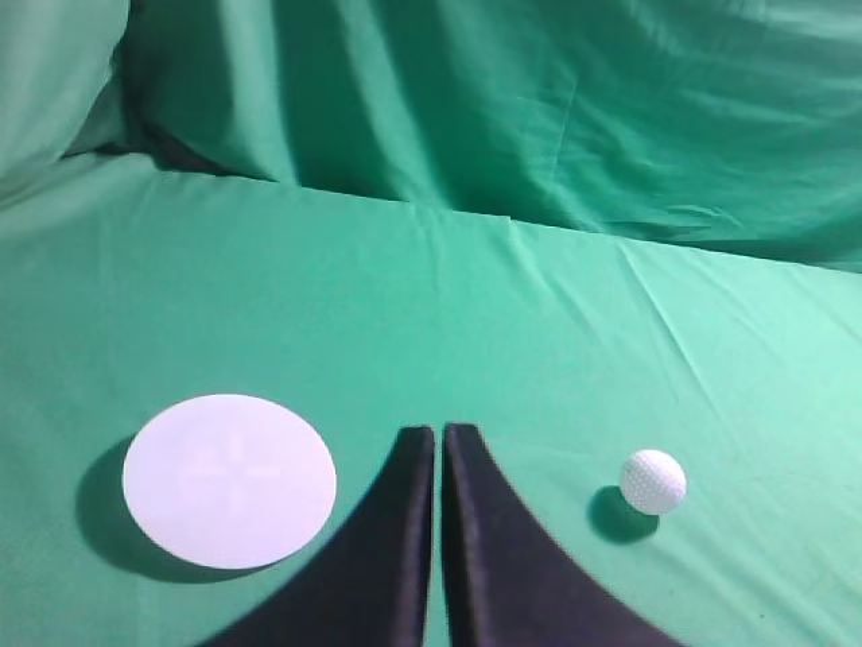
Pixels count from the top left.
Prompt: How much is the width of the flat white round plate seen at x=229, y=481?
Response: ~0.116m

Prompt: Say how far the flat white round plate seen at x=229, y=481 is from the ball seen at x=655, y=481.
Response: ~0.252m

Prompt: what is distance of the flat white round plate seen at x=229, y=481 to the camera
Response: ~0.376m

